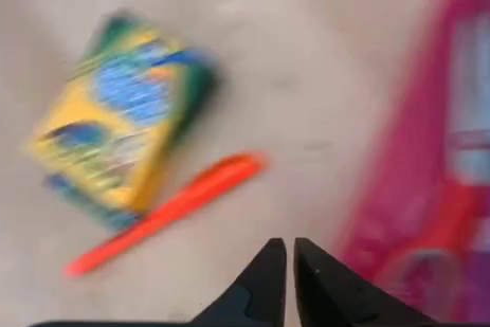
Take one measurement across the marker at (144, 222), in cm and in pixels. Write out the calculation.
True size ≈ 14.6 cm
Edges: (66, 268), (260, 155)
Size in pixels = sqrt((260 - 66)^2 + (268 - 155)^2) = 225 px
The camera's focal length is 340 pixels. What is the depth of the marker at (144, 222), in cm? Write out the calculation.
Depth = focal length * true size / size in pixels = 340 * 14.6 / 225 = 22.1 cm
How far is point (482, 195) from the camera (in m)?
0.170
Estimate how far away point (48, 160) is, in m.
0.200
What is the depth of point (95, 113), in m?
0.201
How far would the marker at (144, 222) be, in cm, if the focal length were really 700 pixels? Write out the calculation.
Depth = focal length * true size / size in pixels = 700 * 14.6 / 225 = 45.4 cm
